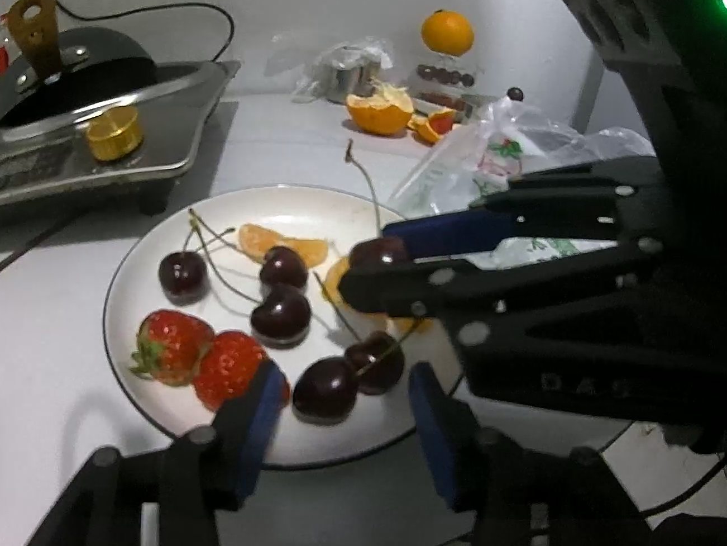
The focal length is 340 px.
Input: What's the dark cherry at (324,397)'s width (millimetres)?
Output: Roughly 25 millimetres
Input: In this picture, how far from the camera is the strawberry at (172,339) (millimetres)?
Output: Roughly 125 millimetres
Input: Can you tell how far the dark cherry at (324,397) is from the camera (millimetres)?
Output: Roughly 122 millimetres
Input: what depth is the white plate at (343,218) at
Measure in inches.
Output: Roughly 8.9 inches
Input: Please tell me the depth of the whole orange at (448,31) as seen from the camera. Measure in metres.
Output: Roughly 0.441 metres
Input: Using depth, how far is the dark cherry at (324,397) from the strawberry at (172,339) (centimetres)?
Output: Roughly 6.5 centimetres
